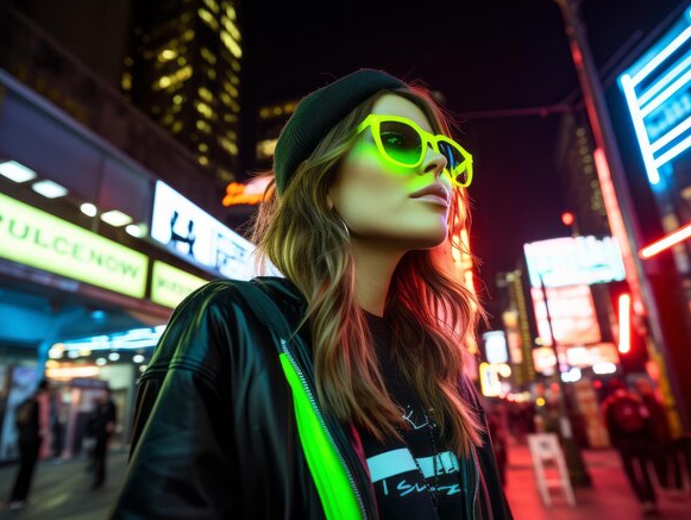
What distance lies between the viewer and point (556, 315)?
19434mm

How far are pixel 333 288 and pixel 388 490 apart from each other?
0.56 metres

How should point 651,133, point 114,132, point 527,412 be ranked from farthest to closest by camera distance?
point 527,412 → point 114,132 → point 651,133

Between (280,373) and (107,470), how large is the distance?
1432cm

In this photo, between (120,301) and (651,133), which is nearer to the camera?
(651,133)

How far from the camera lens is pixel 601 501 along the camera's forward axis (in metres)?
7.77

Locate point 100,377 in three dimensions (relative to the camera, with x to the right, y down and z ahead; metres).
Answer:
(-9.85, 4.75, 17.18)

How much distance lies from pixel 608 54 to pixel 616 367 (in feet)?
65.2

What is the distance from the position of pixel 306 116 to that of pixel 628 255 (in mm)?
5727

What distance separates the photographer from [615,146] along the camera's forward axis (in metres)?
5.43

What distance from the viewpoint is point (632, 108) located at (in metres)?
4.92

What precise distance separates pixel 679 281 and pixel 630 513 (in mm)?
4245

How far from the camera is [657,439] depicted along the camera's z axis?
7560 millimetres

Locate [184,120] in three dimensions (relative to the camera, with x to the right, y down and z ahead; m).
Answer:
(-27.51, -23.84, 73.96)

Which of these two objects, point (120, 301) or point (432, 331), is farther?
point (120, 301)

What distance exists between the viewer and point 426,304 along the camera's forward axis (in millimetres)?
1876

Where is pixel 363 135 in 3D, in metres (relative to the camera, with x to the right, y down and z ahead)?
(0.06, -0.44, 1.53)

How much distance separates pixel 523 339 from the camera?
3293 cm

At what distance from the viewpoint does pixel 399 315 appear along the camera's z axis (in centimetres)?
177

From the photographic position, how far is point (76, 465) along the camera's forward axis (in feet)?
45.2

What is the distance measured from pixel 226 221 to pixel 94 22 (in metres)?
9.09

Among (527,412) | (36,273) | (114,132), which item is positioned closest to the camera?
(36,273)

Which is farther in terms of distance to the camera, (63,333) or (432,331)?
(63,333)
